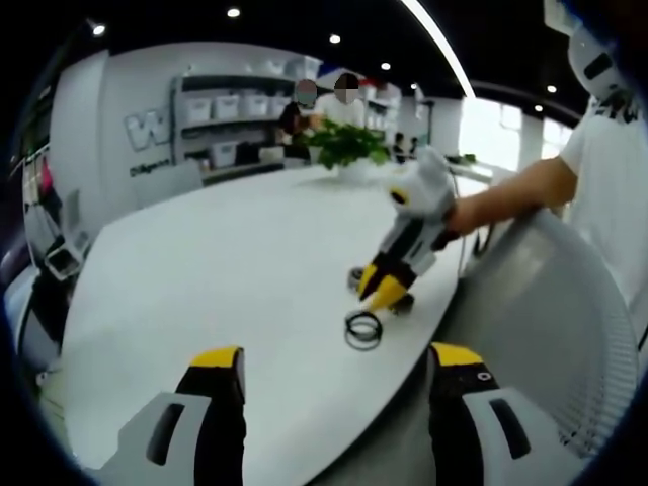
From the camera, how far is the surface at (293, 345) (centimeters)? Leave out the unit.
23.7
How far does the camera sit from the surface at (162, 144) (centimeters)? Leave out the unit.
167.0
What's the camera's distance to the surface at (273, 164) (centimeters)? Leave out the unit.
268.8
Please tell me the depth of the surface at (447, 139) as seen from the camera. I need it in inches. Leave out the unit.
152.4
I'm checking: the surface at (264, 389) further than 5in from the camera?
Yes.
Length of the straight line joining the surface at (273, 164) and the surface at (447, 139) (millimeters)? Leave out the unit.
3813
